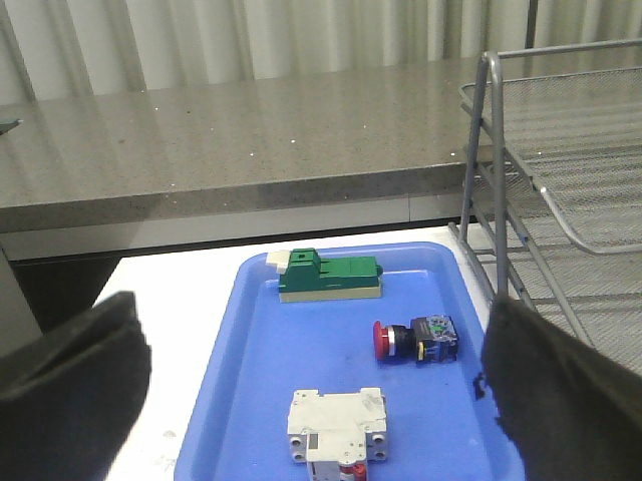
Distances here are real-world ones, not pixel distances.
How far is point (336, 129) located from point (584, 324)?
482mm

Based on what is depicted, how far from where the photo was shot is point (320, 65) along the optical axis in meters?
1.201

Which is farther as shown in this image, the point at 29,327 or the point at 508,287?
the point at 29,327

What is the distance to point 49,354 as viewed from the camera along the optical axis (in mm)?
72

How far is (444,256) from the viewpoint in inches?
22.92

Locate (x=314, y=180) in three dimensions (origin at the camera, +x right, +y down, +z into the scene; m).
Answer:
(-0.010, -0.051, 0.666)

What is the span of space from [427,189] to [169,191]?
35.4 centimetres

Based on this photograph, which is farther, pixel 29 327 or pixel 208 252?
pixel 29 327

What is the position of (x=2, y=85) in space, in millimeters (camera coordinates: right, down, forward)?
(-798, -332, 1240)

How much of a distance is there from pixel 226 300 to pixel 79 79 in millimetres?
918

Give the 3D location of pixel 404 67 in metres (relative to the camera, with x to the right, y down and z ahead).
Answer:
(0.197, -0.358, 1.171)

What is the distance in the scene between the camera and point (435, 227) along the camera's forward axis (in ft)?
2.277

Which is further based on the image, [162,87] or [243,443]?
[162,87]

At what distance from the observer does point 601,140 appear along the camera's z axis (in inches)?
20.21

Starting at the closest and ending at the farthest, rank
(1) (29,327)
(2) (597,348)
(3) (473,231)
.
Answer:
(2) (597,348), (3) (473,231), (1) (29,327)

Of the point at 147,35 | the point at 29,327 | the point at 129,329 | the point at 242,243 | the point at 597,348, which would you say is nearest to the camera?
the point at 129,329

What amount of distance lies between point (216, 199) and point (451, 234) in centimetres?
32.7

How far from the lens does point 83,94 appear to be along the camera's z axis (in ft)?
4.104

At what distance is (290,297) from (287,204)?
0.520ft

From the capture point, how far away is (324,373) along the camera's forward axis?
1.562 feet

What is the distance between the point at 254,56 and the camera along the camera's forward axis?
1.179 meters

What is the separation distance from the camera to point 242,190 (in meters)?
0.672

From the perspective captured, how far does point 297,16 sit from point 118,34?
42.8 cm
